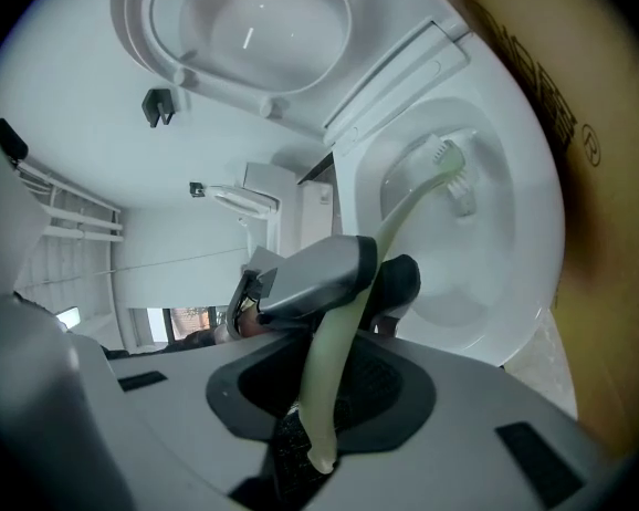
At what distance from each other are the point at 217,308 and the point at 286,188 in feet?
10.295

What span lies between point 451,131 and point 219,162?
148.3 centimetres

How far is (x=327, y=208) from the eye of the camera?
1.250 m

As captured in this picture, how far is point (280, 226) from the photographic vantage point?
105.9 centimetres

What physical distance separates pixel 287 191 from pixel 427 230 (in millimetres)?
892

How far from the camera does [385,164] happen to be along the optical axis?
338mm

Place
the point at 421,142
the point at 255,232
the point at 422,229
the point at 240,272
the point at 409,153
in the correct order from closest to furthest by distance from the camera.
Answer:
the point at 421,142 < the point at 409,153 < the point at 422,229 < the point at 255,232 < the point at 240,272

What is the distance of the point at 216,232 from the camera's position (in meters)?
2.697

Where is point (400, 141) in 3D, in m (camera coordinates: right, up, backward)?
(0.168, 0.237, -0.283)

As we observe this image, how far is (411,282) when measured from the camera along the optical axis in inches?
3.77

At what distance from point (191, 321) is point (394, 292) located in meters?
4.260

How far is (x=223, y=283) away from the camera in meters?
2.866

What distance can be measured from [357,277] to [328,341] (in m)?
0.040

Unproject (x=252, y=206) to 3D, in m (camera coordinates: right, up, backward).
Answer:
(-0.466, 0.339, -1.091)

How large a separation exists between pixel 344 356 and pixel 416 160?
44.2 centimetres

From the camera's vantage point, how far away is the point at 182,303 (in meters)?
2.623

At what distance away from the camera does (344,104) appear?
276 millimetres

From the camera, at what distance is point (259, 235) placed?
7.681 ft

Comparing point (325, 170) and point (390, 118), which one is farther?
point (325, 170)

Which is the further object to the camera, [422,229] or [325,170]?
[325,170]

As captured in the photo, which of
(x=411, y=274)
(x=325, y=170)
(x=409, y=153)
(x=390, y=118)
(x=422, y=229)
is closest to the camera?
(x=411, y=274)

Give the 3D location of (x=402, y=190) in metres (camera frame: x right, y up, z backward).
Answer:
(0.215, 0.166, -0.385)

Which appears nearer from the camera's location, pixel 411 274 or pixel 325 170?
pixel 411 274
